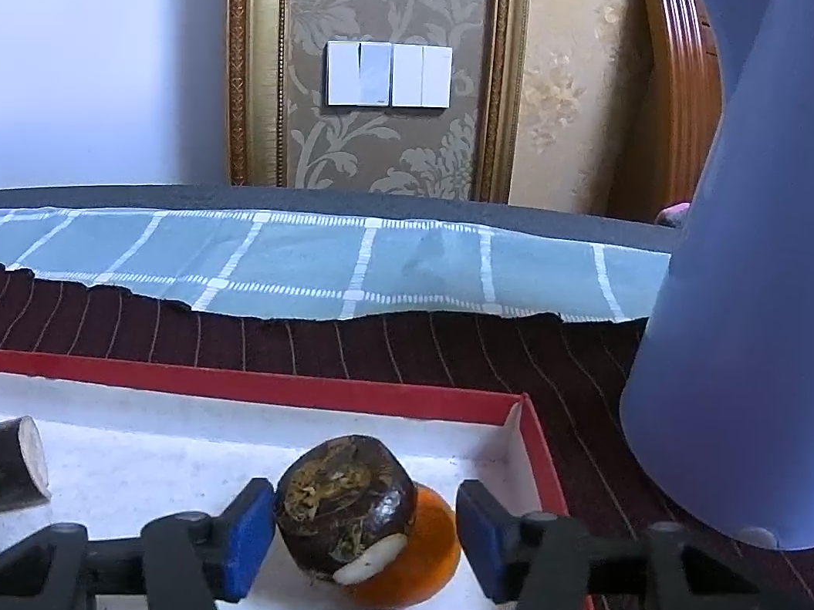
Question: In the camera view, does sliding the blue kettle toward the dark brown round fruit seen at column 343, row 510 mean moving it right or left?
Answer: left

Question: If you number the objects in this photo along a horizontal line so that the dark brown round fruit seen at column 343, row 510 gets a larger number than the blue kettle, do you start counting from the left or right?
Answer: right

